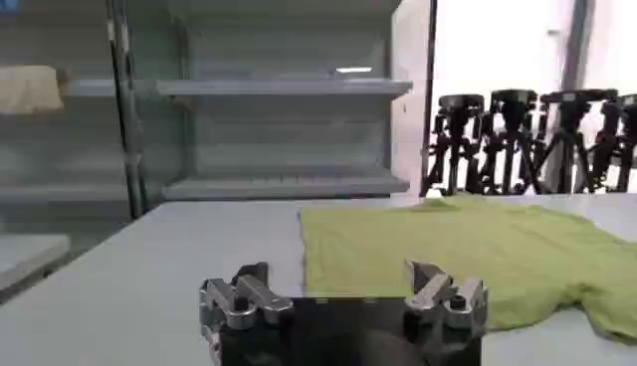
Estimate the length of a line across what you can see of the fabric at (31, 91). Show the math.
True size ≈ 15.2 cm
Opposite edges: (31, 66), (31, 112)
Apparent size = 112 - 66 = 46 px
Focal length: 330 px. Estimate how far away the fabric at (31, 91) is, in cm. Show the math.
Distance = focal length × true size / apparent size = 330 × 15.2 / 46 = 109.0 cm
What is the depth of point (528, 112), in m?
1.39
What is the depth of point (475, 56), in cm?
173.9
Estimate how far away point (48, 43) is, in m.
1.40
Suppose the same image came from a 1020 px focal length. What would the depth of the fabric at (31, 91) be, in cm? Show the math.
Distance = focal length × true size / apparent size = 1020 × 15.2 / 46 = 337.0 cm
